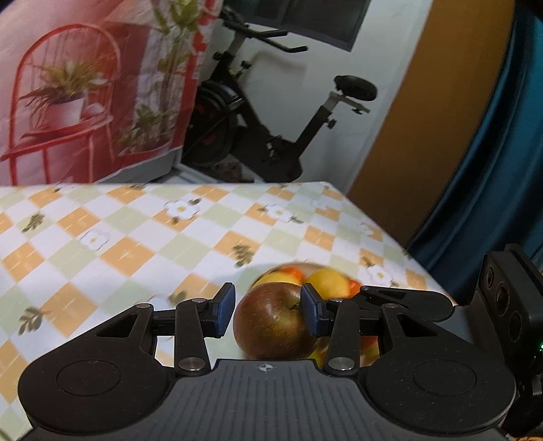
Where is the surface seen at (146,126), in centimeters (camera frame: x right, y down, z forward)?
(-52.2, -44.7, 95.2)

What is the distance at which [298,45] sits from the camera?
1.165 metres

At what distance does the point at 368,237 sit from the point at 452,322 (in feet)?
1.252

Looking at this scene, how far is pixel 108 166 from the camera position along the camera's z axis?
0.848 meters

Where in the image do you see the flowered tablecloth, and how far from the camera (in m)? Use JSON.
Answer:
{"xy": [136, 244], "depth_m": 0.312}

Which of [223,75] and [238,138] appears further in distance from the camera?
[238,138]

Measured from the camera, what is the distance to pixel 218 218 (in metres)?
0.414

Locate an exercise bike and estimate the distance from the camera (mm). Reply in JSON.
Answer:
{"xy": [271, 139], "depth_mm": 1054}

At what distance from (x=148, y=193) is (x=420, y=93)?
2.772ft

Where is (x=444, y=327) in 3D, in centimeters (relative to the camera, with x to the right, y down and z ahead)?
(13.2, 7.3, 14.4)

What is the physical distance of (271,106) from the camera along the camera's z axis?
1392mm

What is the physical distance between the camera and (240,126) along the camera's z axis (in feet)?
4.170

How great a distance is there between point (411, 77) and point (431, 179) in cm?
36.2

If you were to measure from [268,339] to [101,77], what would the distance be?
90.9 cm

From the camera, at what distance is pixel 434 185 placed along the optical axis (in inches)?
29.74

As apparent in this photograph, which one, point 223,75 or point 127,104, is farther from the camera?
point 223,75

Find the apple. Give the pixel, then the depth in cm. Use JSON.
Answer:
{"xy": [272, 326], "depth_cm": 14.8}

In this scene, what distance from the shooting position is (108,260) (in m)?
0.276

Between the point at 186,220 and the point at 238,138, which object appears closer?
the point at 186,220

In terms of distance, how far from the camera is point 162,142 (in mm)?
1106
